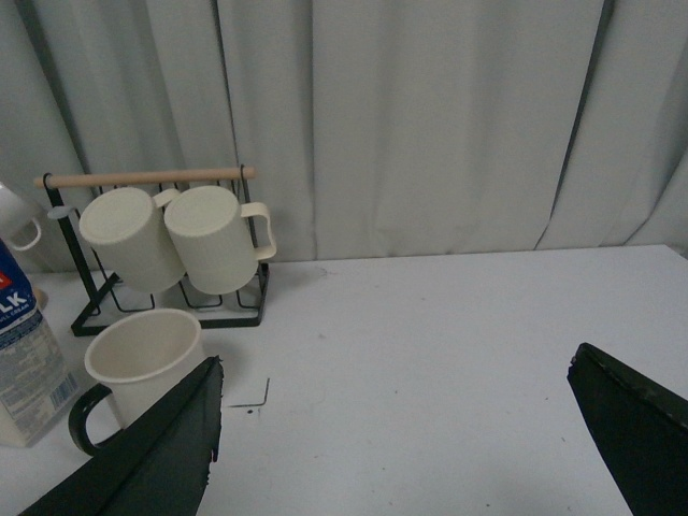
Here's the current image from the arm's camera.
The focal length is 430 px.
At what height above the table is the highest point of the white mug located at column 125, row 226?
The top of the white mug located at column 125, row 226 is 6.6 in above the table.
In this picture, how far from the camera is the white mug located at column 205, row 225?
The white mug located at column 205, row 225 lies at roughly 16.4 in from the camera.
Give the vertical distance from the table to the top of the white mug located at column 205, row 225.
The top of the white mug located at column 205, row 225 is 6.5 in above the table.
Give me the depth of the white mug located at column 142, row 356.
The camera is separated from the white mug located at column 142, row 356 by 16.2 in.
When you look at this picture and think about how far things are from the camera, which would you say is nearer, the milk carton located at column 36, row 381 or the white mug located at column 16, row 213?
Looking at the milk carton located at column 36, row 381 and the white mug located at column 16, row 213, the camera sits closer to the milk carton.
